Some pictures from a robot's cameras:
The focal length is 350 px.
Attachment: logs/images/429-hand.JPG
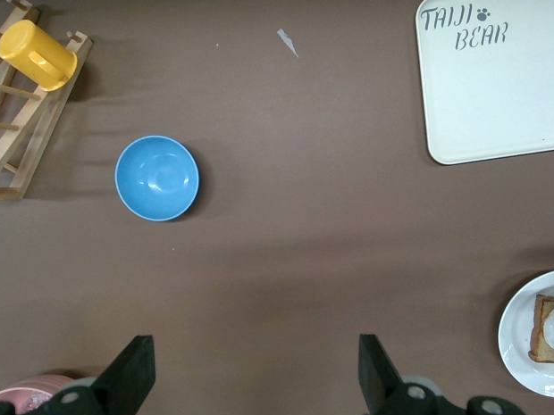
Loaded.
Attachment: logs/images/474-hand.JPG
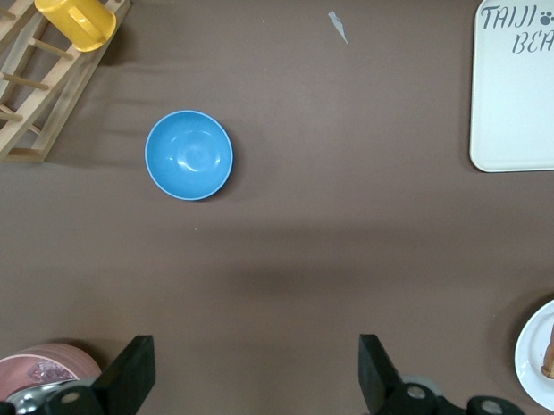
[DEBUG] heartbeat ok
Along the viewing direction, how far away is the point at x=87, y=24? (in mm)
455 millimetres

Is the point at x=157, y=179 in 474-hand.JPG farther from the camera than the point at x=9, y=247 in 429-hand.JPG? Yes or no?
No

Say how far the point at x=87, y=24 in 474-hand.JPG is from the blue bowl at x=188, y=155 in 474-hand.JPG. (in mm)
217 millimetres

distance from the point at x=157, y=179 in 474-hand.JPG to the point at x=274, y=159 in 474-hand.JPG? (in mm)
185 millimetres

